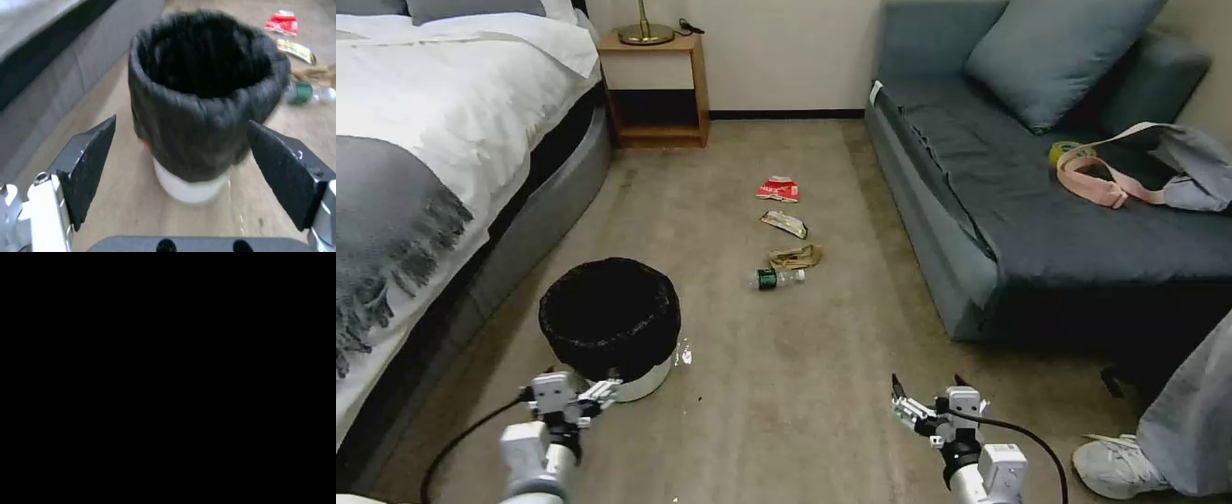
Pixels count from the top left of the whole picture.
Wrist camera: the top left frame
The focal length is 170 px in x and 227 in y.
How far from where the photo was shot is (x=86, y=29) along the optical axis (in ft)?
1.892

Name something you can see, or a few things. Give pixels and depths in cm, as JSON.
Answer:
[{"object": "trash bin", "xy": [206, 94], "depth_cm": 46.6}]

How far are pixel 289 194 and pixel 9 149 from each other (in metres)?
0.609

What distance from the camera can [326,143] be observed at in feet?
1.733

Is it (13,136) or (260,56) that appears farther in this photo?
(13,136)

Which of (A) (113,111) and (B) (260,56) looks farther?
(A) (113,111)

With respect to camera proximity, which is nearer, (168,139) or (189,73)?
(168,139)

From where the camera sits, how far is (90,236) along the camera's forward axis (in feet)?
1.291

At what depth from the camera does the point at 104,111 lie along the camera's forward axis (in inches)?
24.90

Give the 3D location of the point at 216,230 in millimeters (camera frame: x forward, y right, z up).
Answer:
(395, 114, -181)

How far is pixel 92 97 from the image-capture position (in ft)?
2.223

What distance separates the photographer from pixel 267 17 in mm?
1103

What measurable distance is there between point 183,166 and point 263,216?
260 mm

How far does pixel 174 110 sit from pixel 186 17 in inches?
9.42

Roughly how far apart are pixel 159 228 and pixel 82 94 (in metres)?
0.497

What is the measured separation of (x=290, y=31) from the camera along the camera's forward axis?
0.936 meters

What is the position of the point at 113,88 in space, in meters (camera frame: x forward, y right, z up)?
(0.707, -0.220, 0.116)

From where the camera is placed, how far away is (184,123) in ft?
0.754
